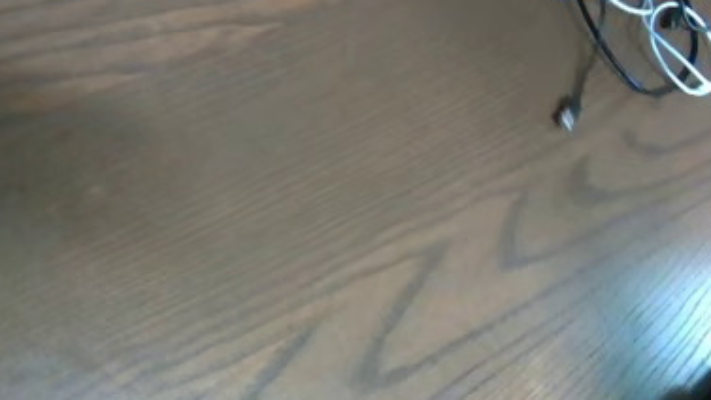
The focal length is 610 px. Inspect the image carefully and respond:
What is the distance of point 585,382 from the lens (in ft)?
1.46

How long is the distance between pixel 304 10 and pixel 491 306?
23.8cm

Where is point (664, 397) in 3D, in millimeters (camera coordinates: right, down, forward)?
(231, 149, 473)

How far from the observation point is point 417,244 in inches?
16.23

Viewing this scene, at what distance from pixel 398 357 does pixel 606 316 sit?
0.591 ft

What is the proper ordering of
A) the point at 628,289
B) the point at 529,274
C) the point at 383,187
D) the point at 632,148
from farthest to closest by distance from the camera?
the point at 632,148, the point at 628,289, the point at 529,274, the point at 383,187

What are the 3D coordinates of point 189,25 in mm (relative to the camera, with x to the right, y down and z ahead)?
(-104, -108, 382)

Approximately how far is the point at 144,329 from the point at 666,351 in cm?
39.3

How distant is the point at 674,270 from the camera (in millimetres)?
514

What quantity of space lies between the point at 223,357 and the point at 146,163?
120 mm

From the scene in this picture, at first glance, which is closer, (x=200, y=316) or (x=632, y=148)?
(x=200, y=316)

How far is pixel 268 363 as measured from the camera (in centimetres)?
34.4

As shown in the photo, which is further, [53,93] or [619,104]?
[619,104]

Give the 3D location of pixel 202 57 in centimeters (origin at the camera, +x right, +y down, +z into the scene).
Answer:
(-9.5, -8.8, 38.0)

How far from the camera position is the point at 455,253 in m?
0.42

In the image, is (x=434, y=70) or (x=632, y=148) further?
(x=632, y=148)

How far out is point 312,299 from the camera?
367mm

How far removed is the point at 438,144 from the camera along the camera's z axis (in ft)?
1.46

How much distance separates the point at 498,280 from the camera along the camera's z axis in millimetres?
434

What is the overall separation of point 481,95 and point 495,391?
214 millimetres

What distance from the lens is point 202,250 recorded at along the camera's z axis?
13.59 inches

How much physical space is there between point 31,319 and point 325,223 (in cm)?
17.9

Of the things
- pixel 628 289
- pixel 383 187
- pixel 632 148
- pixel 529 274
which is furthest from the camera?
pixel 632 148
